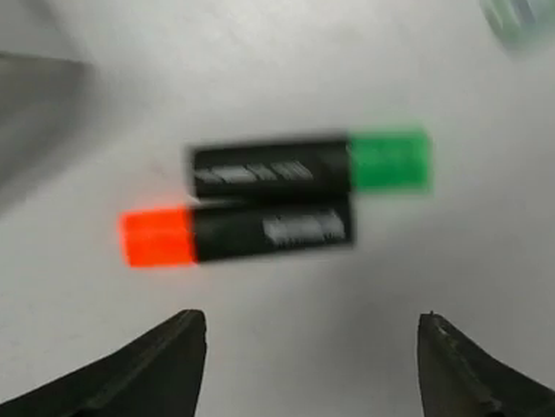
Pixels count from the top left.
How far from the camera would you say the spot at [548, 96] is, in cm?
Around 24.1 cm

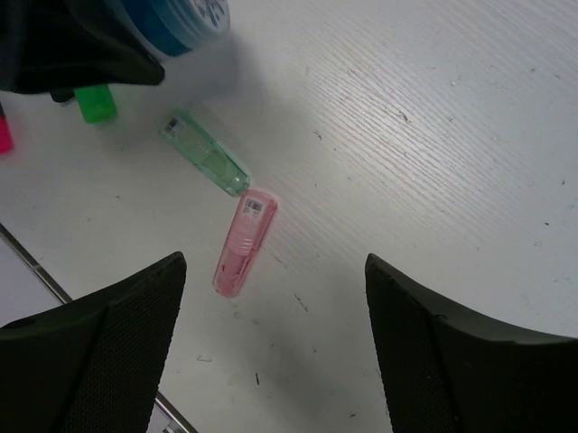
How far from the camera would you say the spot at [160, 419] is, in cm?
Around 29.6 cm

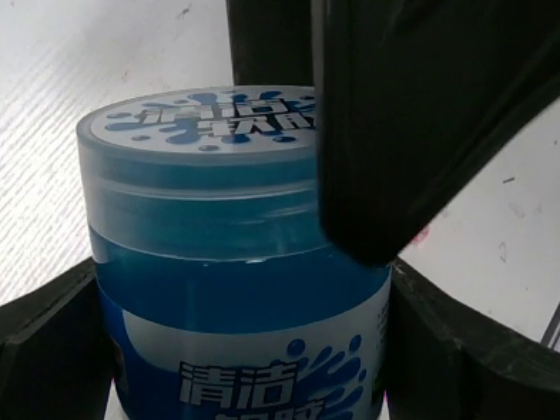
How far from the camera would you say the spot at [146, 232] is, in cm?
Around 9.1 cm

